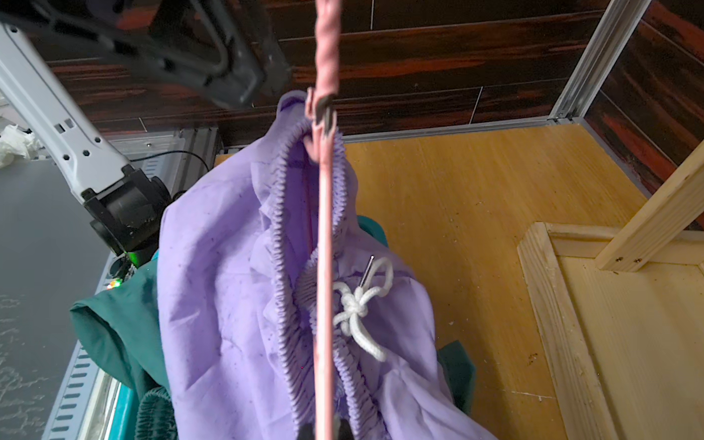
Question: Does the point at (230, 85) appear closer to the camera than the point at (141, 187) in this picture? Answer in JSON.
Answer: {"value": true}

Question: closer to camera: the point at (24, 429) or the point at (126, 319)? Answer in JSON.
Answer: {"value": "point at (126, 319)"}

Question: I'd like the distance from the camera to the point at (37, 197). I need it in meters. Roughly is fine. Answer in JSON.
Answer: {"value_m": 0.55}

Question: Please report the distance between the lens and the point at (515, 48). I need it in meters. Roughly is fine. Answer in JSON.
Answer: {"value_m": 0.67}

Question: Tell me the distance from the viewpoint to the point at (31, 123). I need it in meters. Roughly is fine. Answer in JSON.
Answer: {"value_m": 0.31}

